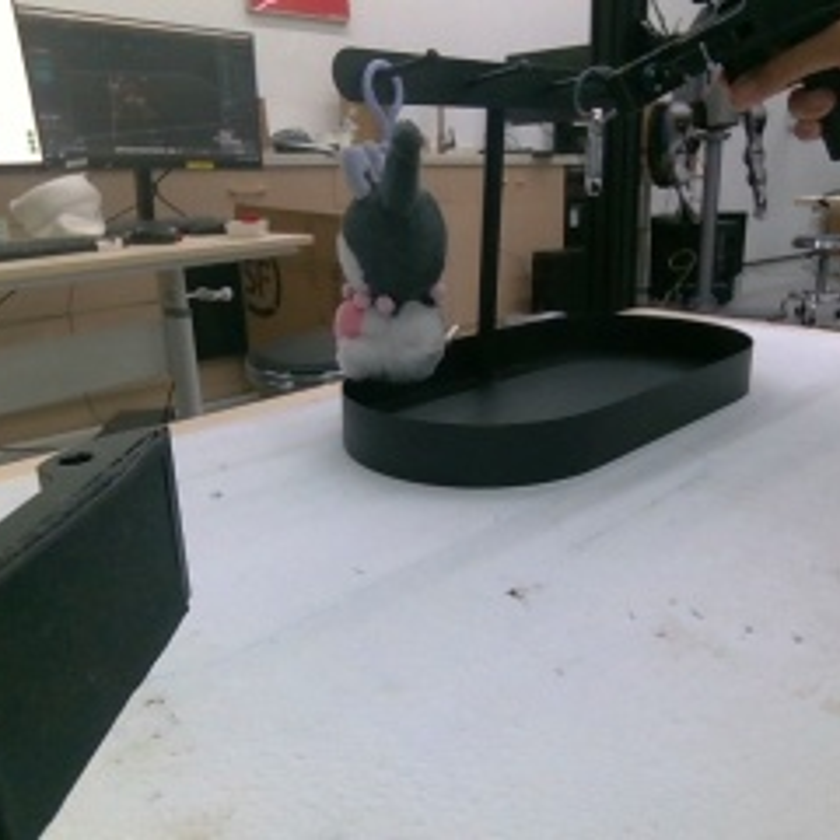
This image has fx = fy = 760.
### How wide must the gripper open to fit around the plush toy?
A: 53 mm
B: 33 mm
A

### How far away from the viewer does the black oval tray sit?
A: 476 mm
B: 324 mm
A

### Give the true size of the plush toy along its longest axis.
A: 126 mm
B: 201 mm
A

